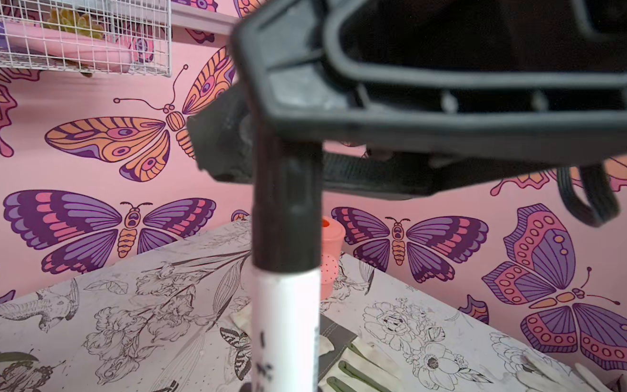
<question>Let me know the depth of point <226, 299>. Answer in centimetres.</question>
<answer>Roughly 51.9 cm.</answer>
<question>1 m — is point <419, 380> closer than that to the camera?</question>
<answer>yes</answer>
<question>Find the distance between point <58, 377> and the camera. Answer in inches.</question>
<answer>Approximately 13.2 in.</answer>
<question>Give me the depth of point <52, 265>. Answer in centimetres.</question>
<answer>I'd say 46.8 cm.</answer>
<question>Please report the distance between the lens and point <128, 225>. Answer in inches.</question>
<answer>22.0 in.</answer>
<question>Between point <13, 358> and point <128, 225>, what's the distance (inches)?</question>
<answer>16.2 in</answer>
